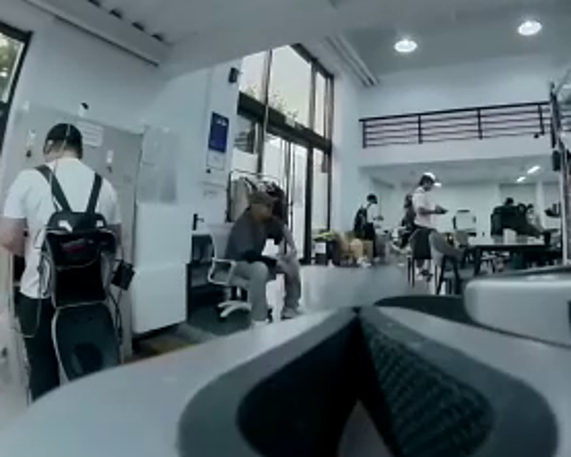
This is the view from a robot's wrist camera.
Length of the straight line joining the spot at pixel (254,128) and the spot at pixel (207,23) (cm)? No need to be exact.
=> 231 centimetres
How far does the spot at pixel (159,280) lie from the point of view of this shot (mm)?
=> 2716 millimetres
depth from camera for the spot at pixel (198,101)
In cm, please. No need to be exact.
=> 348 centimetres
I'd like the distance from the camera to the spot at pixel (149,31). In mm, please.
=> 2650 millimetres
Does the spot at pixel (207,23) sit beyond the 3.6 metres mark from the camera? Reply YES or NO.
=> NO
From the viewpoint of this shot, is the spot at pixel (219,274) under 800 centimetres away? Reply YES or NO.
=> YES
